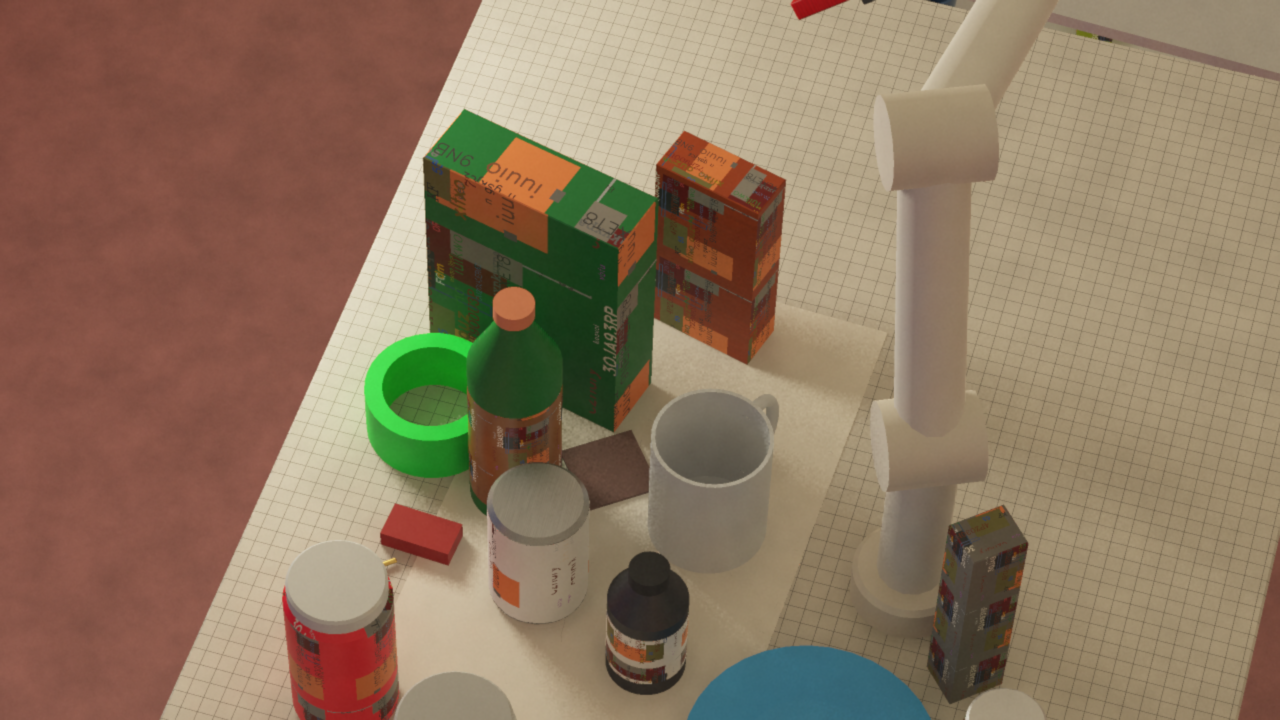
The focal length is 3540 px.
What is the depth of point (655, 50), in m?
2.977
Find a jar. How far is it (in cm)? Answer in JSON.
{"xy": [341, 634], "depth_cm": 244.9}
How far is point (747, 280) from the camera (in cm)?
269.3
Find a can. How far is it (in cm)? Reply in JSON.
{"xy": [538, 542], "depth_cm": 253.4}
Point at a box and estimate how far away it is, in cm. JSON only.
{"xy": [717, 246], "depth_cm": 268.4}
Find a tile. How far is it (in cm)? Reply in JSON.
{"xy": [609, 468], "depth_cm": 270.5}
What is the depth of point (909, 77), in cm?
296.4
